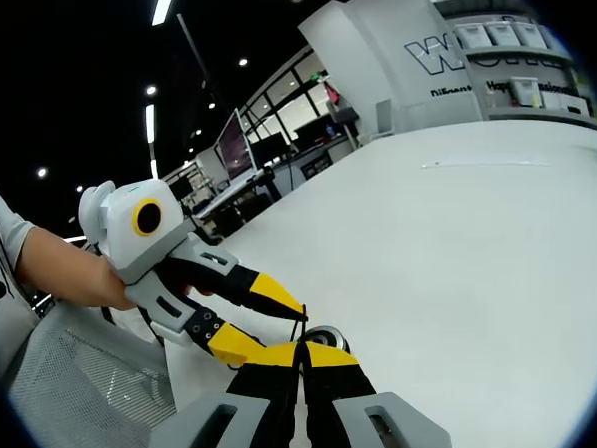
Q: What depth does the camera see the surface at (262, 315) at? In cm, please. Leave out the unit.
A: 22.4
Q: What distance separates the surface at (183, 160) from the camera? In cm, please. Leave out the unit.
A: 461.2
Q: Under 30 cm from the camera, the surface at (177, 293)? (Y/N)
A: Y
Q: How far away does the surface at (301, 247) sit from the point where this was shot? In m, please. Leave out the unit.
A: 0.333
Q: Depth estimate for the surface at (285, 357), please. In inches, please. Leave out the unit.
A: 3.1
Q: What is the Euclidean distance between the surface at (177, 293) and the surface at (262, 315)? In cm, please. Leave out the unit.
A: 11.6
